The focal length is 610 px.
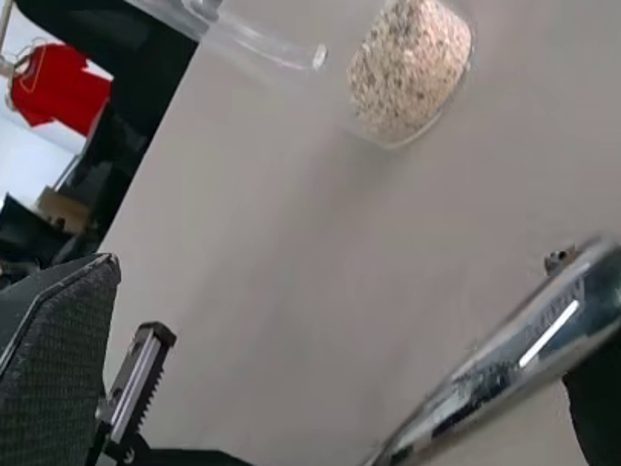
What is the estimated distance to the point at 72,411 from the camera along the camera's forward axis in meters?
0.076

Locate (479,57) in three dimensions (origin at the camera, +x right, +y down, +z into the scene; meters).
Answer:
(0.064, -0.068, 0.236)

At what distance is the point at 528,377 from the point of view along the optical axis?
90 mm

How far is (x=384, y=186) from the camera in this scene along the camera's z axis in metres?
0.256

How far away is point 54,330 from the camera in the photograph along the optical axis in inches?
2.82

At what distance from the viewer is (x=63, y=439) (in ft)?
0.237

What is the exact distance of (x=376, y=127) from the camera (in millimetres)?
249

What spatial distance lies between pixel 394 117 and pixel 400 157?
0.75 inches

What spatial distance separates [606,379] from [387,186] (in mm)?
175

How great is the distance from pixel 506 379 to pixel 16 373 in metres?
0.068

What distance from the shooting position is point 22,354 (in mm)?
64

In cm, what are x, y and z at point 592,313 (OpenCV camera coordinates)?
(3.6, 1.0, 8.0)

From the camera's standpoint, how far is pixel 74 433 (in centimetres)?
7.6

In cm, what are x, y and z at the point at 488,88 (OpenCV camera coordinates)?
(6.5, -5.3, 22.5)

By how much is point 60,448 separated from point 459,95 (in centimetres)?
20.4

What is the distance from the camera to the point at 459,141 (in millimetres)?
228
